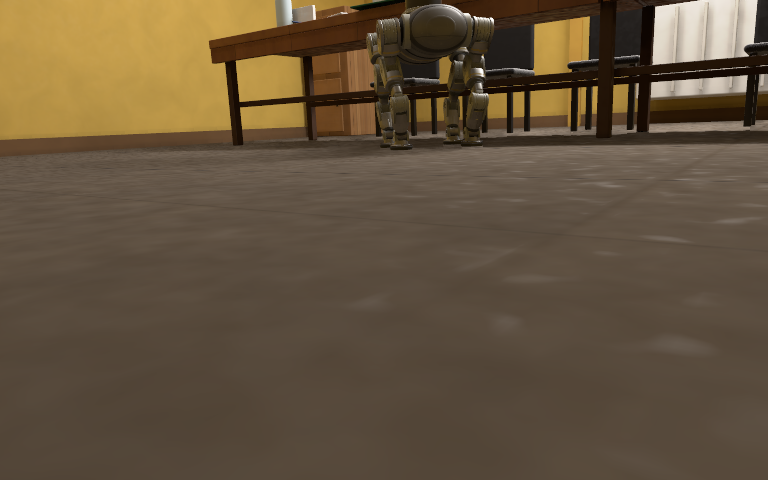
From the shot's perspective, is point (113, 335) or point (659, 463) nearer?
point (659, 463)

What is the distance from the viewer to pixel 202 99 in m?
5.382

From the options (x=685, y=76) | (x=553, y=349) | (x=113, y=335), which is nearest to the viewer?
(x=553, y=349)

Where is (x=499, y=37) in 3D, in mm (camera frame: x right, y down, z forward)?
(949, -1663, 4587)

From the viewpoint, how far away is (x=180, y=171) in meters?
1.663

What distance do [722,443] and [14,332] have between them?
36.6 cm

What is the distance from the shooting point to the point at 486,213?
2.234ft

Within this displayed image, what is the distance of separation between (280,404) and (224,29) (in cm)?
590.5

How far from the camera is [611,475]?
0.581ft

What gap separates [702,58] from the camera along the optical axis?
4780 millimetres

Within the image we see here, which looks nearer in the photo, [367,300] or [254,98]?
[367,300]

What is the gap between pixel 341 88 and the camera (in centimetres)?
609.7

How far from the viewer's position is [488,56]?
467.3cm

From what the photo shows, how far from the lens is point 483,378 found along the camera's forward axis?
0.812ft

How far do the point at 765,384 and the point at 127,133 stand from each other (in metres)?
5.248

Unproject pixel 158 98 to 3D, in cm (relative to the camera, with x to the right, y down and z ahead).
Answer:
(-202.5, -127.1, 501.5)

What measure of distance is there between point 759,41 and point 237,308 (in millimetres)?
4288

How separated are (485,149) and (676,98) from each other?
3.791 meters

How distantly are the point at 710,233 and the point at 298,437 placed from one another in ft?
1.516

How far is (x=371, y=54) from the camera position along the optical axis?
2.557m

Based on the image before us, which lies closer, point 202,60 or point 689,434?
point 689,434

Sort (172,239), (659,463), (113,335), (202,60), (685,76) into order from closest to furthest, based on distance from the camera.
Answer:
(659,463), (113,335), (172,239), (685,76), (202,60)

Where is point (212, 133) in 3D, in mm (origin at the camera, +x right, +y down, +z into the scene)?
(-1684, -1046, 5483)
